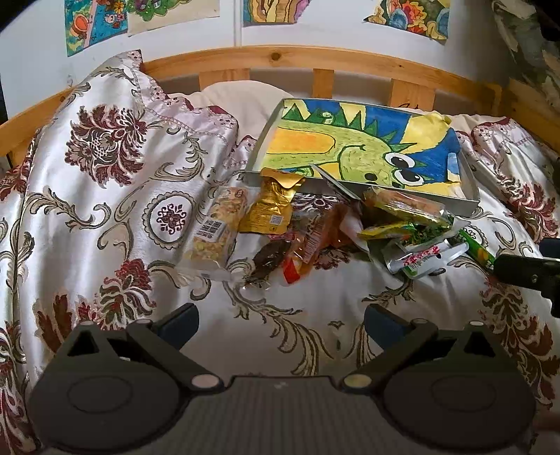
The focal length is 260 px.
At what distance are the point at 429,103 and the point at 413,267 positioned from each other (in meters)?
0.507

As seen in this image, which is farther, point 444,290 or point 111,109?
point 111,109

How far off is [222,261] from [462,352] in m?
0.233

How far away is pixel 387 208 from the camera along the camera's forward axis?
23.8 centimetres

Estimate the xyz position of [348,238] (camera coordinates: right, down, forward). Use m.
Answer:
(0.070, -0.006, 0.269)

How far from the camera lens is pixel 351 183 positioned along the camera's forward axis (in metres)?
0.330

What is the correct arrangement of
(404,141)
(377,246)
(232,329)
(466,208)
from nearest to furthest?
(232,329), (377,246), (466,208), (404,141)

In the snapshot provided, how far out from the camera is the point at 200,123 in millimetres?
415

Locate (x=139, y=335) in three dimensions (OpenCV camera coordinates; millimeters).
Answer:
(-50, 32, 78)

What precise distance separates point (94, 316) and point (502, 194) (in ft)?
1.896

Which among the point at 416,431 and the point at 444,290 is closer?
the point at 416,431

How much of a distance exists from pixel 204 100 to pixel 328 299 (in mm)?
457

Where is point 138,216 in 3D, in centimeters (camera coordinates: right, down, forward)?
(-15.7, -2.9, 25.2)

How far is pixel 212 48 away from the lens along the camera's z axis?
1.606 feet

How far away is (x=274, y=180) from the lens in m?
0.322

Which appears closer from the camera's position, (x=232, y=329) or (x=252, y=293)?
(x=232, y=329)

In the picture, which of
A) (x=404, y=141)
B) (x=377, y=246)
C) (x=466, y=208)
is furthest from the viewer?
(x=404, y=141)

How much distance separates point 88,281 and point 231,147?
0.319 meters

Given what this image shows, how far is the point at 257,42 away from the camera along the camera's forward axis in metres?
0.486

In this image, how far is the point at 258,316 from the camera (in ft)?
0.722

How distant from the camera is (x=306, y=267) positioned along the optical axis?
0.878ft

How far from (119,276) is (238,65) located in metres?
0.507

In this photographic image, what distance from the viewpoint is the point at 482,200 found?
33.1 cm
